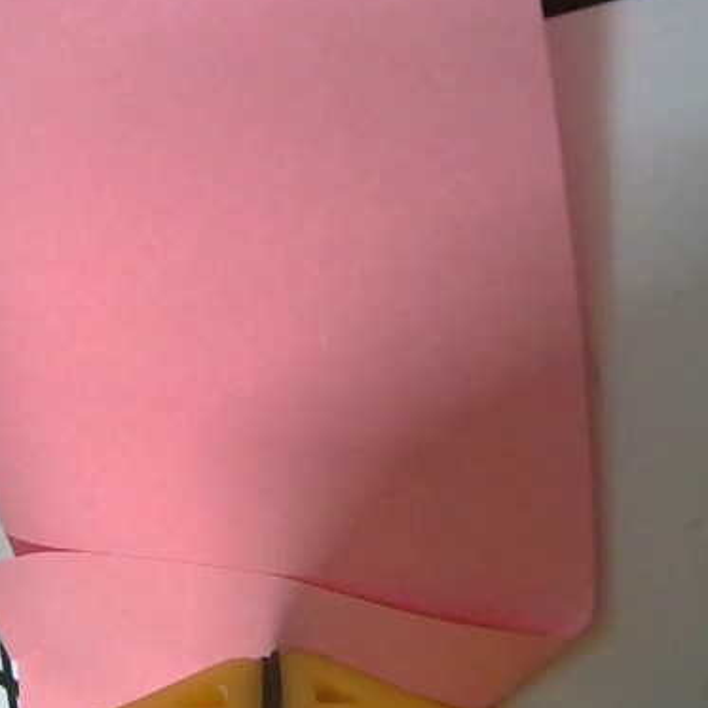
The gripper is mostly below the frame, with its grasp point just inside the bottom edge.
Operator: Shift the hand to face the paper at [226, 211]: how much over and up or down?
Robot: 0.5 centimeters to the left, then 5.6 centimeters up
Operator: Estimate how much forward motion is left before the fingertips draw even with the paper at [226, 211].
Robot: 1.4 centimeters
